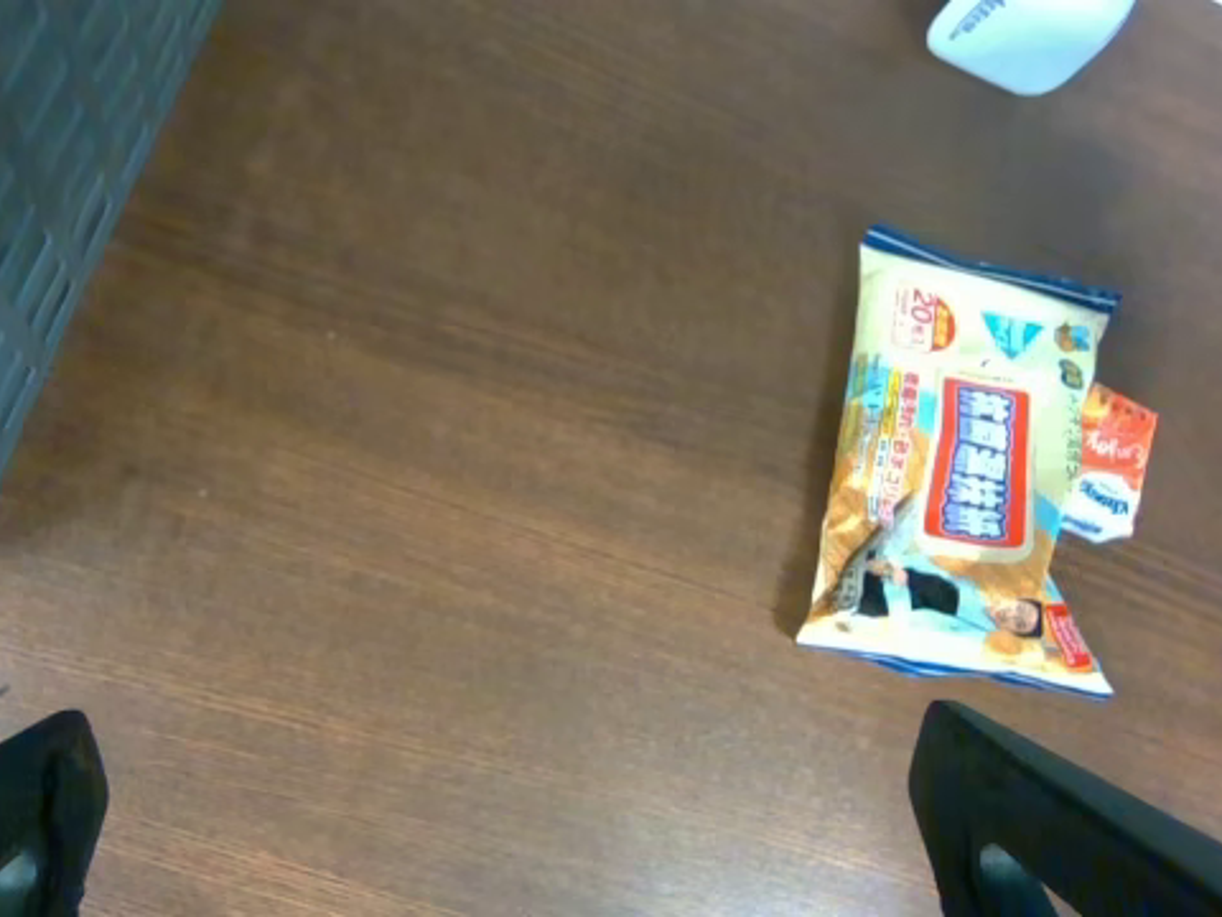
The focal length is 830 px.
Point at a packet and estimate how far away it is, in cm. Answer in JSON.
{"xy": [938, 602], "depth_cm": 38.1}
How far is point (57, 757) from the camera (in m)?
0.086
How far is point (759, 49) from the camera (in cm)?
46.4
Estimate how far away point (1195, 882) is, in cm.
6.1
